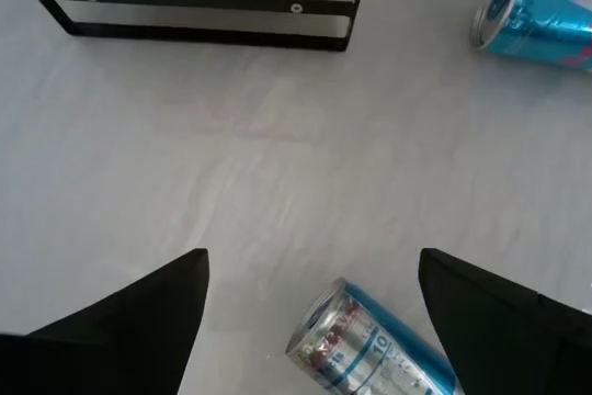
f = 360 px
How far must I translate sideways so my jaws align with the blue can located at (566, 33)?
right by 15.9 centimeters
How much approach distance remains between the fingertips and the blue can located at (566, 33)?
about 13.2 centimeters
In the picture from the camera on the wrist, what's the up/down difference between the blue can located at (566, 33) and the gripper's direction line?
up by 7.8 centimeters
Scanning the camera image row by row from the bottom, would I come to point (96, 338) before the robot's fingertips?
yes
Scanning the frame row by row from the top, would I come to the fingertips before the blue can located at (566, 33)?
no
